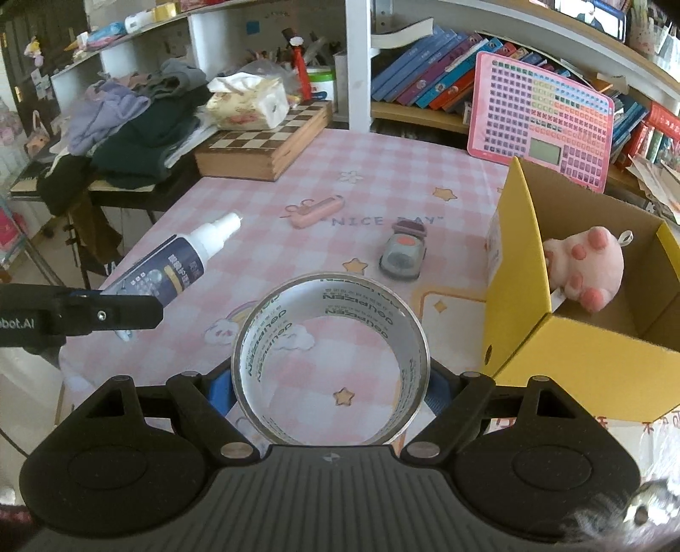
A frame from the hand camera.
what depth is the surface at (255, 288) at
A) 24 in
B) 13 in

B

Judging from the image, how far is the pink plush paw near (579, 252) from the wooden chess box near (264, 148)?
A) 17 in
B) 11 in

A

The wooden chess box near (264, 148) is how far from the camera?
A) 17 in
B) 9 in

A

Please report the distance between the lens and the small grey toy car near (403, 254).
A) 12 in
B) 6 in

A

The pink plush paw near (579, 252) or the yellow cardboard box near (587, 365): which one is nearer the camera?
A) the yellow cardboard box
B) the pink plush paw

A

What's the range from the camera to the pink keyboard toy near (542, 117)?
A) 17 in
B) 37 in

A

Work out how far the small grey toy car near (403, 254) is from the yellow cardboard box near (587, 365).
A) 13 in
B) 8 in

B

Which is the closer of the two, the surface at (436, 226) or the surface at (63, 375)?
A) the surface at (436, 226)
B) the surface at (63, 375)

B

